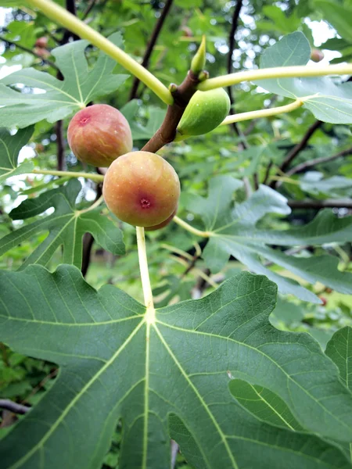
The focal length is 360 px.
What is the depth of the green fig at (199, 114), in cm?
16.3
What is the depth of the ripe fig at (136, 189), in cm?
18.3
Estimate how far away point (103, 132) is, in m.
0.215
